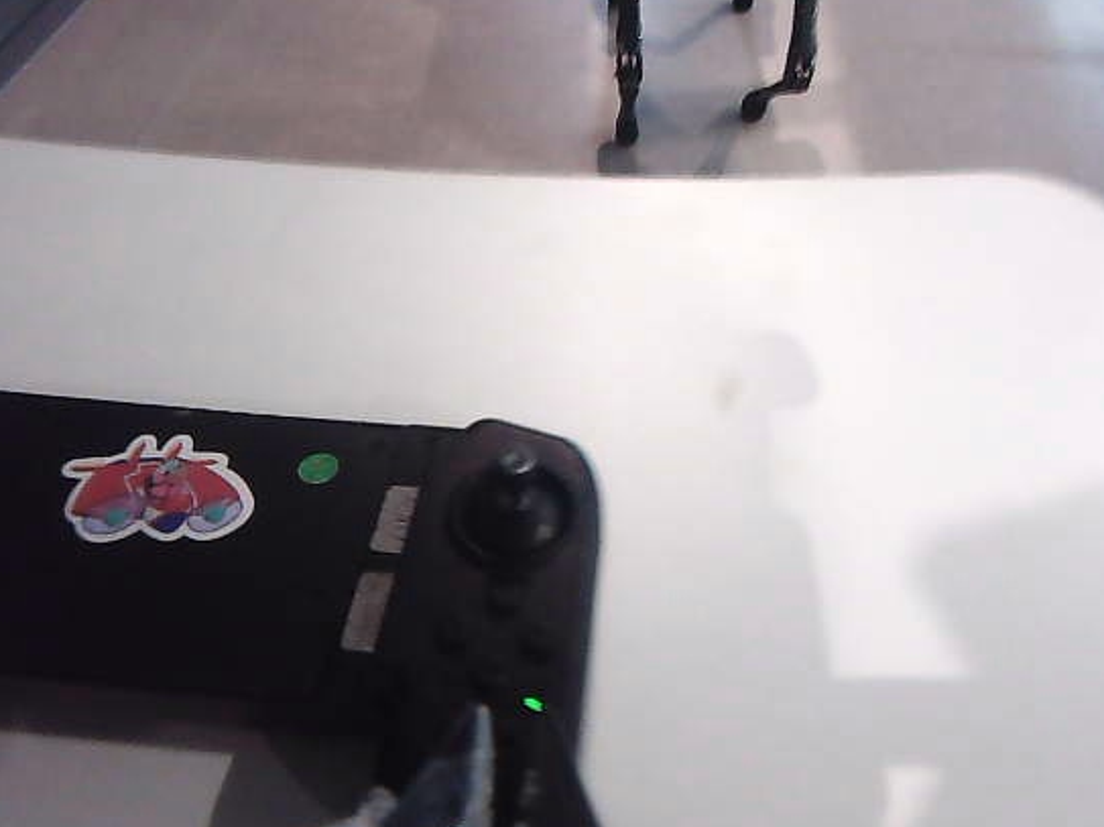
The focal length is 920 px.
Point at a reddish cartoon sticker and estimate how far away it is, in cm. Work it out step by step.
Position in the image: (175, 492)
Endpoints: (74, 489), (247, 486)
Span in pixels = sqrt((247 - 74)**2 + (489 - 486)**2) = 173 px
Actual span ~ 4.1 cm
Distance = focal length * actual span / span in pixels = 920 * 4.1 / 173 = 21.8 cm
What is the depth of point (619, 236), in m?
0.338
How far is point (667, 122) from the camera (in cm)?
161.7
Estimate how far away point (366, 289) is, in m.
0.317
